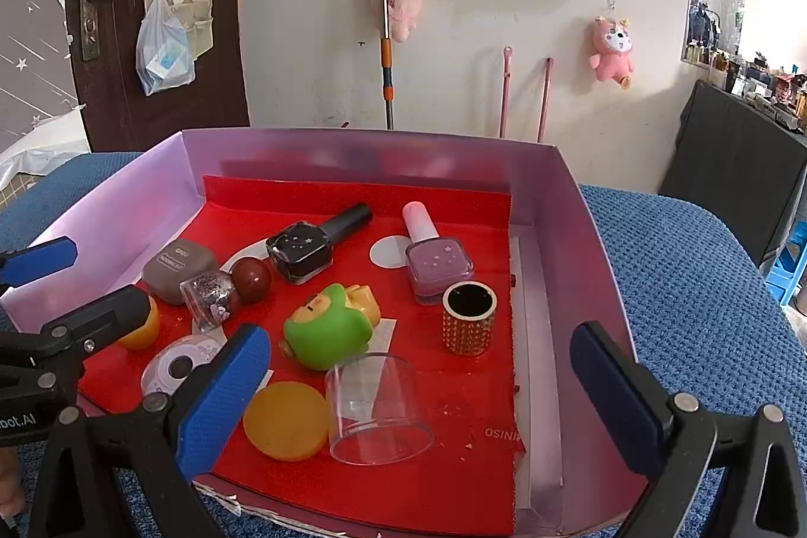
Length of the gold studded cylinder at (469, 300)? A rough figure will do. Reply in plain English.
About 4 centimeters.
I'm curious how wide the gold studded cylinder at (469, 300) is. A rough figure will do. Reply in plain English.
2 centimeters wide.
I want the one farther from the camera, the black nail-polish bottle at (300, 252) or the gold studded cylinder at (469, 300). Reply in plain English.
The black nail-polish bottle is further away.
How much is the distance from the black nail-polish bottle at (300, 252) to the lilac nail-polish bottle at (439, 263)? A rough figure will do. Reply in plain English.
Around 8 centimeters.
